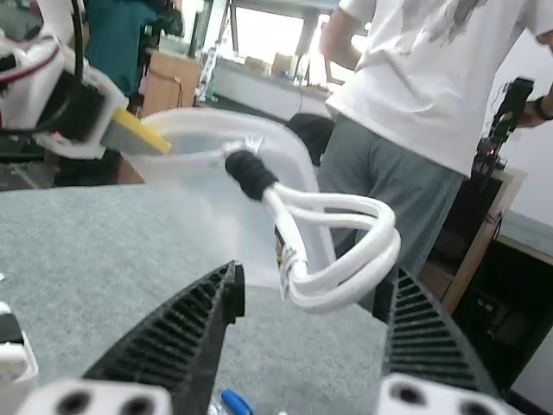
### Less than 260 cm from the camera: is that where the surface at (493, 347) is? Answer yes or no.
Yes

### Pick the nearer of the surface at (390, 143) and the surface at (289, 399).
The surface at (289, 399)

### Which is at less depth: the surface at (247, 303) or the surface at (410, 24)?
The surface at (247, 303)

### Estimate the distance between the camera and the surface at (397, 16).
82.3 cm

### Checking: how far is the surface at (390, 143) from the surface at (493, 347)?
112.9 cm

### How far apart, point to point, are the surface at (410, 24) and the surface at (289, 399)?
75.6 cm

### Length of the straight line joining the surface at (247, 303) and the surface at (397, 16)?
66.4 cm

